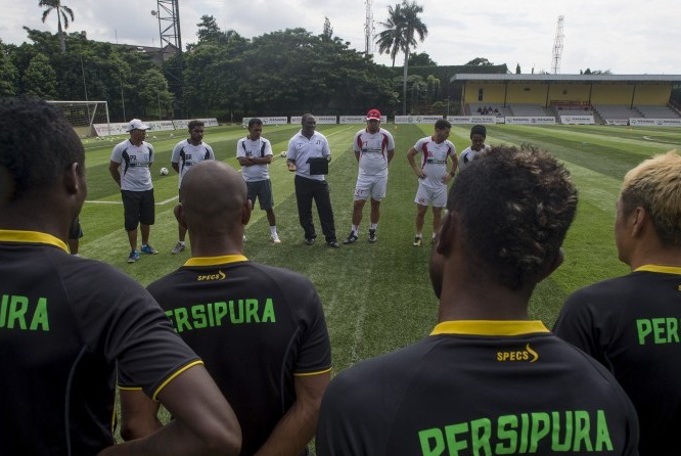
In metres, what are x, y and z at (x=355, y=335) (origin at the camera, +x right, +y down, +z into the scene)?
(0.16, 1.20, 5.36)

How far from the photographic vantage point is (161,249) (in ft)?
28.3

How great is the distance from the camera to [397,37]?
68876mm

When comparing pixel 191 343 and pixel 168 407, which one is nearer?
pixel 168 407

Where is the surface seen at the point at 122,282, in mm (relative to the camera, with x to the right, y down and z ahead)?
(-674, 169, 1481)

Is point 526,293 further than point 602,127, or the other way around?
point 602,127

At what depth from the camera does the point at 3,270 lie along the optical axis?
1463 millimetres

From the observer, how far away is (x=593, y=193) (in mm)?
13493

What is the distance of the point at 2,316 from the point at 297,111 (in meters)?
57.7

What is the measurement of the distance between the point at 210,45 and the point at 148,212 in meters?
57.9

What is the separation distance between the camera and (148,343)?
4.59 ft

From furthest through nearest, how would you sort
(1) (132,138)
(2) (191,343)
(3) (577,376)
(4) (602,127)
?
(4) (602,127)
(1) (132,138)
(2) (191,343)
(3) (577,376)

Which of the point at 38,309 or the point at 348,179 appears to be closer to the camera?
the point at 38,309

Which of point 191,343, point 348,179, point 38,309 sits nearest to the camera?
point 38,309

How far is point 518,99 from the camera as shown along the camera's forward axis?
2577 inches

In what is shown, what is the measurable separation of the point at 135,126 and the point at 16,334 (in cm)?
721

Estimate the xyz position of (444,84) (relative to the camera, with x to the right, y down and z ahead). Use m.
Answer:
(15.10, -20.88, 72.00)

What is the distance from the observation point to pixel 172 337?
1423 millimetres

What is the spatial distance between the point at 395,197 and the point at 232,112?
49872mm

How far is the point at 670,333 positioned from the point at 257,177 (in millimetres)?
7668

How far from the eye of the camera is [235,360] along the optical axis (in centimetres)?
188

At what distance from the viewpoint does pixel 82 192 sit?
180 centimetres

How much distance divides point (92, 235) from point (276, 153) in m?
12.5
